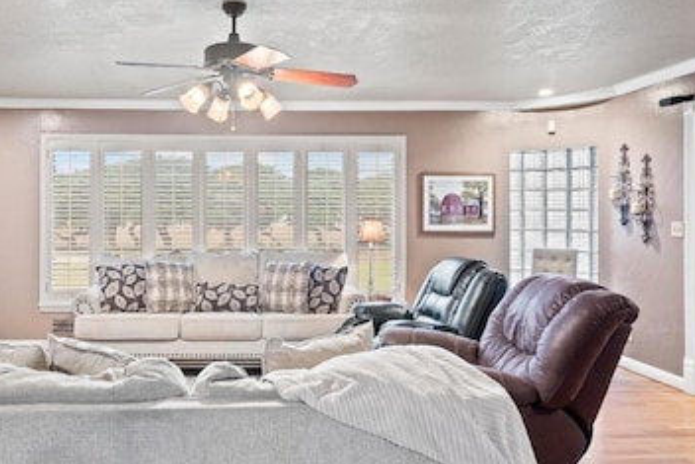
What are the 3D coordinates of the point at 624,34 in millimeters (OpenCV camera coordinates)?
(1788, -1291, 4900)

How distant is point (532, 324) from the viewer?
3.27m

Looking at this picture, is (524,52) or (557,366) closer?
(557,366)

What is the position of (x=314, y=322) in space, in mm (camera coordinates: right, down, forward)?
(-286, 762, 5783)

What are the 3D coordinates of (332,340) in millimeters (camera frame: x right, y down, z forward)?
(-64, 418, 2663)

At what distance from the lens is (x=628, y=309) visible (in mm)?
2969

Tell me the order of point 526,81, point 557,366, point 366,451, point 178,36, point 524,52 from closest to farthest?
point 366,451 < point 557,366 < point 178,36 < point 524,52 < point 526,81

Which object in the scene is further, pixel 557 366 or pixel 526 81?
pixel 526 81

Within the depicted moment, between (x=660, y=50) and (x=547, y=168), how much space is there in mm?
2150

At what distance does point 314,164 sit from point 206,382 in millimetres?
5397

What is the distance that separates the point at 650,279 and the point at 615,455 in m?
2.57

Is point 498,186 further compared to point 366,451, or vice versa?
point 498,186

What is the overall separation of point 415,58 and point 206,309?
2.70 m

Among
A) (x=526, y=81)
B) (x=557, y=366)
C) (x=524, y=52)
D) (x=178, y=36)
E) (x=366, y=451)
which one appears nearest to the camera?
(x=366, y=451)

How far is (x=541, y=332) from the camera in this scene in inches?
125

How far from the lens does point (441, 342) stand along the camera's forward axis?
12.4 feet

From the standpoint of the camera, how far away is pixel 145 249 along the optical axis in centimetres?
681

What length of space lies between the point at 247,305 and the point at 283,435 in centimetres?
433

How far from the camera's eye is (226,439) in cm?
173

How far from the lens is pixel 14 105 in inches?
256

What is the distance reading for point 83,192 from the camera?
22.0 feet

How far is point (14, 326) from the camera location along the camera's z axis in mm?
6565

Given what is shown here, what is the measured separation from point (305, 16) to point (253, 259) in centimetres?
285
